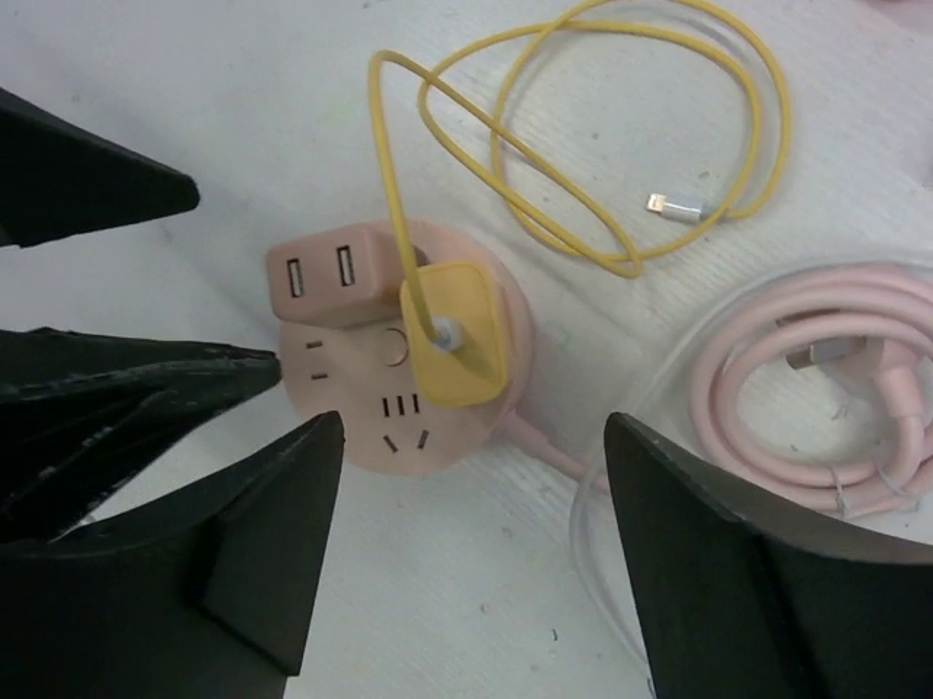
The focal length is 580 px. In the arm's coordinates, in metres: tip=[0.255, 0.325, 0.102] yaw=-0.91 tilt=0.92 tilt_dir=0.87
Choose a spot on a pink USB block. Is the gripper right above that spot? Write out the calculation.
Pink USB block: pixel (338, 277)
Spot straight below the gripper: (533, 406)
Offset right in the image ≈ -0.045 m
Offset up in the image ≈ 0.043 m
Image right, in the arm's axes = (cos(yaw), sin(yaw)) = (cos(-0.91), sin(-0.91)) = (0.614, -0.790)
Image up, in the arm's axes = (-sin(yaw), cos(yaw)) = (0.790, 0.614)
Move = offset right × image right + offset up × image up = -0.045 × (0.614, -0.790) + 0.043 × (0.790, 0.614) = (0.006, 0.062) m
Target = tip + move = (0.255, 0.325) + (0.006, 0.062) = (0.261, 0.387) m
Distance to move = √(0.006² + 0.062²) = 0.062 m
Lined up (within 0.02 m)? 0.062 ≥ 0.02, so no
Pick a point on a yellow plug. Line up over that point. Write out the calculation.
Yellow plug: pixel (464, 377)
Spot straight below the gripper: (533, 406)
Offset right in the image ≈ -0.007 m
Offset up in the image ≈ 0.012 m
Image right, in the arm's axes = (cos(yaw), sin(yaw)) = (cos(-0.91), sin(-0.91)) = (0.614, -0.790)
Image up, in the arm's axes = (-sin(yaw), cos(yaw)) = (0.790, 0.614)
Move = offset right × image right + offset up × image up = -0.007 × (0.614, -0.790) + 0.012 × (0.790, 0.614) = (0.005, 0.013) m
Target = tip + move = (0.255, 0.325) + (0.005, 0.013) = (0.260, 0.338) m
Distance to move = √(0.005² + 0.013²) = 0.014 m
Lined up before the move (within 0.02 m)? 0.014 < 0.02, so yes
